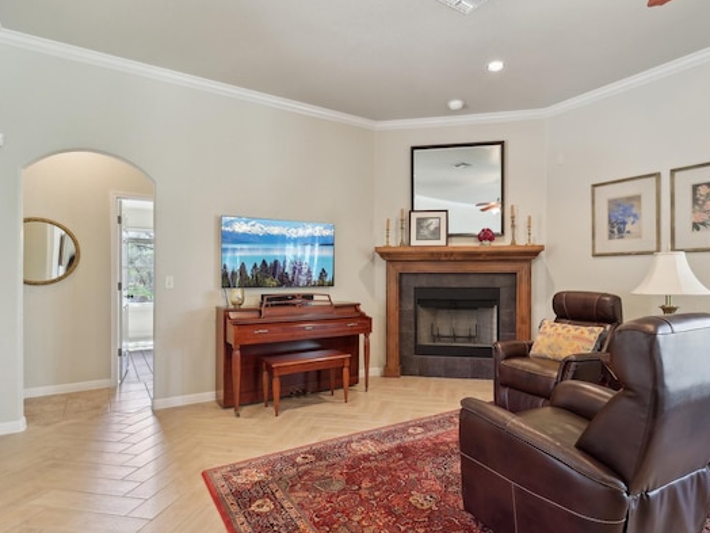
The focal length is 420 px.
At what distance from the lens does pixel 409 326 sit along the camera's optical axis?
15.6ft

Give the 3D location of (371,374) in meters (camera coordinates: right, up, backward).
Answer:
(0.20, -1.22, -4.72)

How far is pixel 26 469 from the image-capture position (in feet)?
8.52

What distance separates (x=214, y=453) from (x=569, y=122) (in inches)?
172

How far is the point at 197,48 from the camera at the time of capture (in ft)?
11.0

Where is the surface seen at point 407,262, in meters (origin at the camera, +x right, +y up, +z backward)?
(0.59, 0.04, -4.70)

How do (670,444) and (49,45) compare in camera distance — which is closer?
(670,444)

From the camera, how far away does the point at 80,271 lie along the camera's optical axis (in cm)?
444

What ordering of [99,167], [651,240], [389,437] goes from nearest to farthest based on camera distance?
[389,437], [651,240], [99,167]

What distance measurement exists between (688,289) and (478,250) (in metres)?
1.97

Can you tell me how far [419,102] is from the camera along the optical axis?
169 inches

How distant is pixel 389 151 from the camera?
4872 millimetres

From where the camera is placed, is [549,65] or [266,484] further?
[549,65]

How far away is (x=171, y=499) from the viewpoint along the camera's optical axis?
87.2 inches

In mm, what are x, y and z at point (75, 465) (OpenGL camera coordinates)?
(-1674, -1199, -2640)

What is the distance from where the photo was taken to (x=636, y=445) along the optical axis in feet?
4.27

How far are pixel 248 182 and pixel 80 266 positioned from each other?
6.41 feet

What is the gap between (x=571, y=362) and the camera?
2658 mm

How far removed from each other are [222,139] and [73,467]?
109 inches

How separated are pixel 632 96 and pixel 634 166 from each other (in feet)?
2.06

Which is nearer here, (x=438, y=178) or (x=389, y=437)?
(x=389, y=437)

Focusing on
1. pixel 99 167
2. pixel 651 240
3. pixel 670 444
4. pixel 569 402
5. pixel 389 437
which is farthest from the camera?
pixel 99 167

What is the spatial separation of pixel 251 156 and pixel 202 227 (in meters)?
0.83
